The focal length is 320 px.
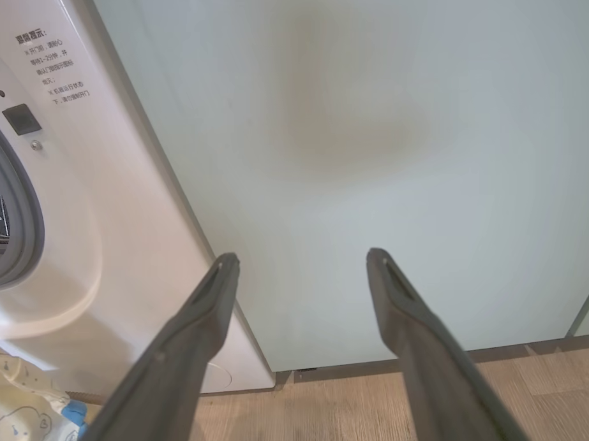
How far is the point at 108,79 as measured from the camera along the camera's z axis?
0.711 feet

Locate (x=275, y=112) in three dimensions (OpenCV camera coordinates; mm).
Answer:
(-14, -79, 230)

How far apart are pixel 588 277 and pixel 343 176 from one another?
1.049ft

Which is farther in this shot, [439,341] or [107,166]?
[107,166]

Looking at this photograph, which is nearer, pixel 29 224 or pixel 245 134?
pixel 245 134

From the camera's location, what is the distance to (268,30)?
197 mm

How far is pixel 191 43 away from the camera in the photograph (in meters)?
0.203

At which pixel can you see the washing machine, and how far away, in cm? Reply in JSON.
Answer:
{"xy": [108, 215], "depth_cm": 29.0}

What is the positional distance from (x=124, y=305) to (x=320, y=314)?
0.231 meters

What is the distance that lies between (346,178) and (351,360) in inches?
11.66

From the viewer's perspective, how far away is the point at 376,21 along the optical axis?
7.61 inches

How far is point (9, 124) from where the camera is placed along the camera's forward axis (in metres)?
0.256

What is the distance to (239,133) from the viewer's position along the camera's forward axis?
240 millimetres

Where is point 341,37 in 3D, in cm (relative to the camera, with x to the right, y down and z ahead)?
(3.0, -11.7, 19.9)

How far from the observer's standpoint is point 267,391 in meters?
0.528

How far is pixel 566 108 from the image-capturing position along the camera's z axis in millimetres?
223

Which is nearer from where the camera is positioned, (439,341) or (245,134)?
(439,341)

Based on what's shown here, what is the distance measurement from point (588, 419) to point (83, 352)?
27.90 inches
